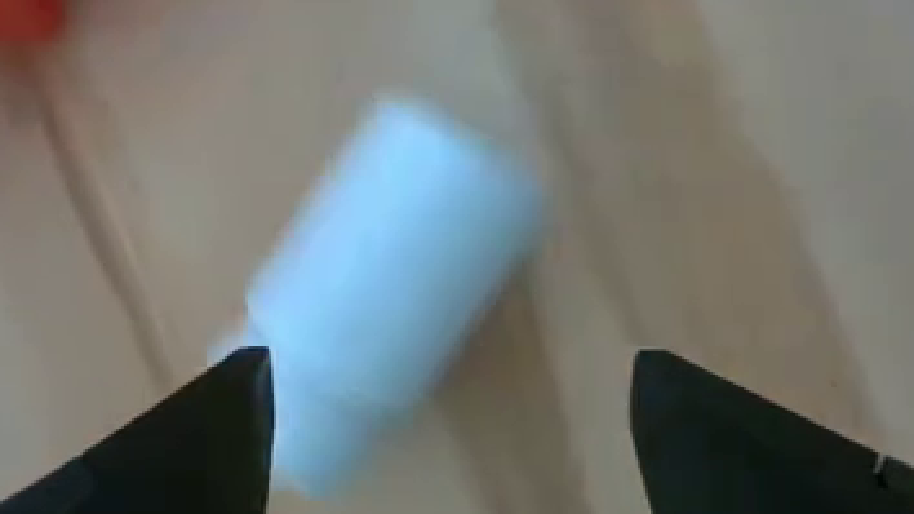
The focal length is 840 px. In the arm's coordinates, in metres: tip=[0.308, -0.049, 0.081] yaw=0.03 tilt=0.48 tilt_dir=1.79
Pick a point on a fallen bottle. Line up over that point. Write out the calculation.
Fallen bottle: at (385, 287)
Spot straight below the gripper: (462, 368)
Gap right in the picture ~ -0.015 m
Gap up in the picture ~ 0.015 m
Picture right, in the arm's axes = (cos(yaw), sin(yaw)) = (cos(0.03), sin(0.03)) = (1.000, 0.030)
Picture up, in the arm's axes = (-sin(yaw), cos(yaw)) = (-0.030, 1.000)
Move = gap right * picture right + gap up * picture up = -0.015 * (1.000, 0.030) + 0.015 * (-0.030, 1.000) = (-0.015, 0.015) m
New position = tip + move = (0.308, -0.049) + (-0.015, 0.015) = (0.293, -0.034) m
Length of the move = sqrt((-0.015)**2 + 0.015**2) = 0.021 m
Already lined up (within 0.02 m)? 0.021 >= 0.02, so no
